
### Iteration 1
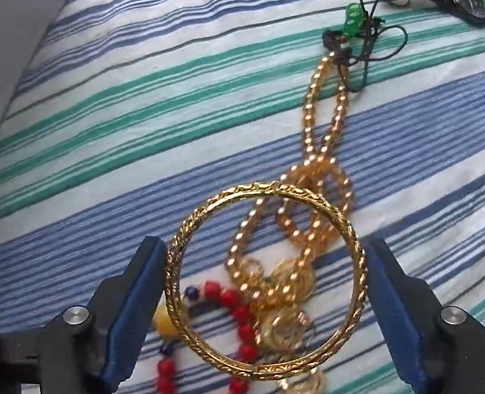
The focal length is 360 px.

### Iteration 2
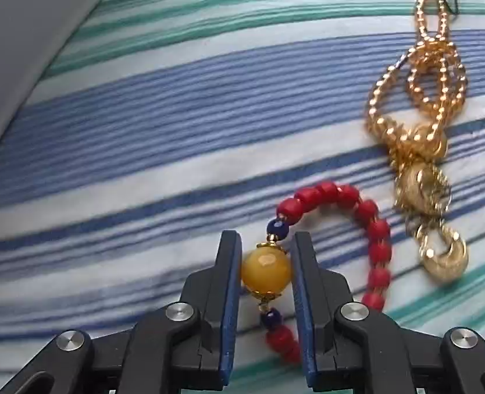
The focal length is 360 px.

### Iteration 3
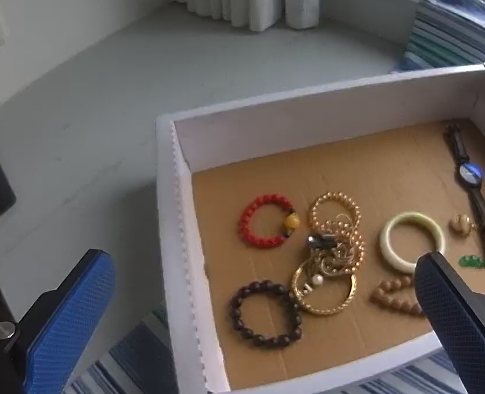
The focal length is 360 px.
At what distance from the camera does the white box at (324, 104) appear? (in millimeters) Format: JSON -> {"estimate_mm": 391}
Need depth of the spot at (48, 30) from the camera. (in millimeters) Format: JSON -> {"estimate_mm": 591}
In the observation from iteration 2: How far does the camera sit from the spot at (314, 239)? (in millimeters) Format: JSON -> {"estimate_mm": 135}
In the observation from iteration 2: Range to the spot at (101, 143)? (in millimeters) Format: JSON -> {"estimate_mm": 143}
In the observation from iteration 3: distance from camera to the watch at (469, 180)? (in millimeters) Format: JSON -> {"estimate_mm": 386}
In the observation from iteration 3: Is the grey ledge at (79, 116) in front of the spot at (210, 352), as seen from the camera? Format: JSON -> {"estimate": false}
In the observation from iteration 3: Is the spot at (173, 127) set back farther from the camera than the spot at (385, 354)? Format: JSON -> {"estimate": true}
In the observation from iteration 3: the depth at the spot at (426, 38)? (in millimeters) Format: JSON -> {"estimate_mm": 515}
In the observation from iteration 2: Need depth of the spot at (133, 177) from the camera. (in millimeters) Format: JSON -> {"estimate_mm": 139}
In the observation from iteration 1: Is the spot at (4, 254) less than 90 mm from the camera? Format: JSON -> {"estimate": false}
